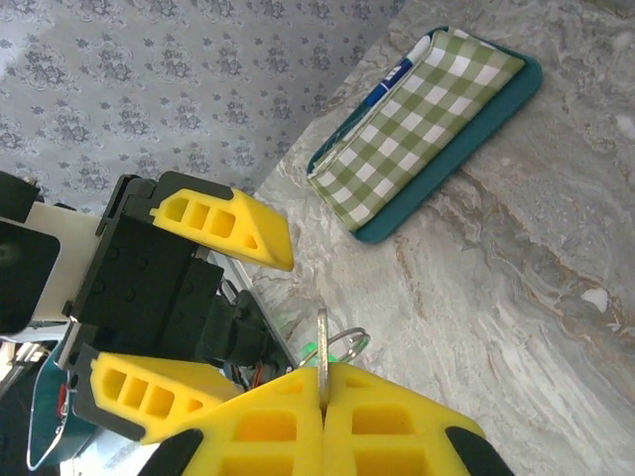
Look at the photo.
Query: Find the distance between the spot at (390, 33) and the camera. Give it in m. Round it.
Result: 0.67 metres
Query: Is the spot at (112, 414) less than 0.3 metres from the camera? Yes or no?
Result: yes
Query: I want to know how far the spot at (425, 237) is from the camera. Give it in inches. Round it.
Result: 19 inches
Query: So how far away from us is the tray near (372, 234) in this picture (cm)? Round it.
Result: 52 centimetres
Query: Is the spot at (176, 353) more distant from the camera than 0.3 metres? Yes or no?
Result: no
